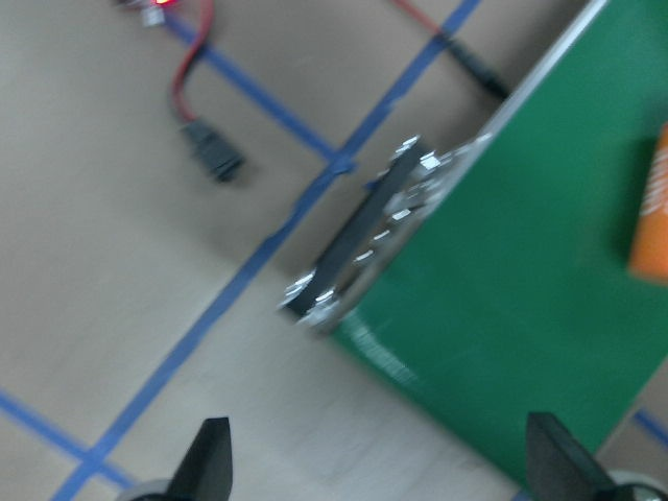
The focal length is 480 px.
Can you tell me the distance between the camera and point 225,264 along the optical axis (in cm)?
29.3

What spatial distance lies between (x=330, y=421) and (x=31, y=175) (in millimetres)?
229

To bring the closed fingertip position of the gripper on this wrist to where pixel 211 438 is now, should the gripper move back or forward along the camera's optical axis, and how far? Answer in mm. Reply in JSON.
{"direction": "back", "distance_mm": 29}

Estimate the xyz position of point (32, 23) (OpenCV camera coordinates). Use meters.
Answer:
(-0.173, -0.130, 0.273)

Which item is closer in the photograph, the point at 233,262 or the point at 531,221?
the point at 531,221

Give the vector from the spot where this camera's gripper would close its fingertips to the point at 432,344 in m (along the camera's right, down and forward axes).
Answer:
(0.035, -0.012, 0.078)

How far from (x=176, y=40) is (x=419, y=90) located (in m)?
0.149

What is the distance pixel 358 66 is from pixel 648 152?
0.550 feet

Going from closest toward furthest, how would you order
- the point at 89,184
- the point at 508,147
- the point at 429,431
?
the point at 508,147 → the point at 89,184 → the point at 429,431

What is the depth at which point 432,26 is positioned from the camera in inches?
11.93

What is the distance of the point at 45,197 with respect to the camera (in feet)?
0.914

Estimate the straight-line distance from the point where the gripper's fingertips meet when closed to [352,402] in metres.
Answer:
0.148

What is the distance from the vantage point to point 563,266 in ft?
0.802

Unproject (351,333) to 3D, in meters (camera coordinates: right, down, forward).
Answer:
(0.007, 0.039, 0.232)

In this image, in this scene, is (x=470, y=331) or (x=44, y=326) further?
(x=44, y=326)

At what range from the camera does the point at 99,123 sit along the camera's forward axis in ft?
0.920

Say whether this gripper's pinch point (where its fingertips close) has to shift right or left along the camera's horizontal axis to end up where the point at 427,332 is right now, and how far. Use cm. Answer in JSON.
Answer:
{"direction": "right", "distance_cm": 3.2}

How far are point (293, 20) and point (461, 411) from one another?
242 millimetres

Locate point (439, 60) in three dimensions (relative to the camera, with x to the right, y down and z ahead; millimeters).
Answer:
(65, -121, 305)

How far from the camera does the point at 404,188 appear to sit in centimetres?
25.9

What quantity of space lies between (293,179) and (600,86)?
6.77 inches

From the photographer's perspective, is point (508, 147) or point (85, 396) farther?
point (85, 396)

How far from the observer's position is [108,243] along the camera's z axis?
28.4 centimetres

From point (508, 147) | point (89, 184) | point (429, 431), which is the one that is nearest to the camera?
point (508, 147)

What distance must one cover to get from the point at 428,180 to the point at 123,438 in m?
0.235

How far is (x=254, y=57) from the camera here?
0.290 m

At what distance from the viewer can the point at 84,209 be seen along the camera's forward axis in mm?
282
